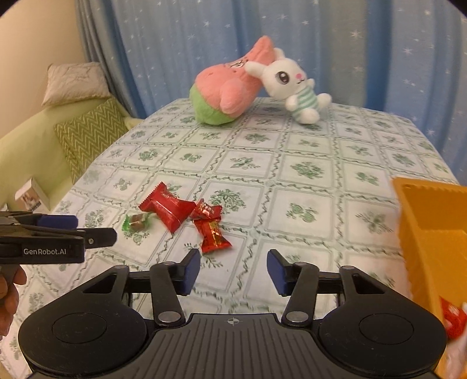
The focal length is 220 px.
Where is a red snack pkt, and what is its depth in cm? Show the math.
Pixel: (203, 211)
Endpoints: (194, 207), (219, 217)
Size in the image = sqrt((219 - 194)^2 + (217 - 207)^2) = 27 px
True size ≈ 3.5 cm
Distance = focal length * true size / size in the image = 220 * 3.5 / 27 = 28.5 cm
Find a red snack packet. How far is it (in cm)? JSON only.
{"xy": [172, 211], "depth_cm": 27.1}
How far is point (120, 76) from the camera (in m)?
1.04
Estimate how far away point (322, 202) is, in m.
0.28
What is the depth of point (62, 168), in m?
0.96
